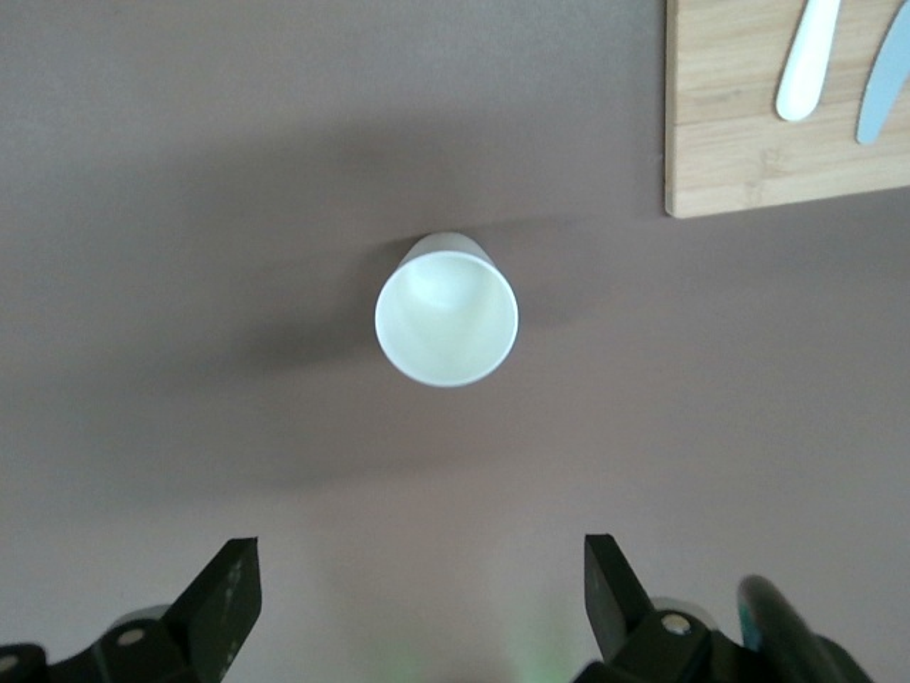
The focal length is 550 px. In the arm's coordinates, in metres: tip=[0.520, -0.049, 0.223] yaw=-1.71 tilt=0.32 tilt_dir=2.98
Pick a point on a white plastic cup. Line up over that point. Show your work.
White plastic cup: at (447, 309)
Spot straight below the gripper: (439, 292)
Offset right in the image ≈ 0.005 m
Offset up in the image ≈ -0.010 m
Image right, in the arm's axes = (cos(yaw), sin(yaw)) = (cos(-1.71), sin(-1.71)) = (-0.139, -0.990)
Image up, in the arm's axes = (-sin(yaw), cos(yaw)) = (0.990, -0.139)
Move = offset right · image right + offset up · image up = 0.005 · (-0.139, -0.990) + (-0.010) · (0.990, -0.139) = (-0.011, -0.004) m
New position = tip + move = (0.520, -0.049) + (-0.011, -0.004) = (0.509, -0.053) m
Length of the move = √((-0.011)² + (-0.004)²) = 0.012 m
Already lined up (within 0.02 m)? 0.012 < 0.02, so yes
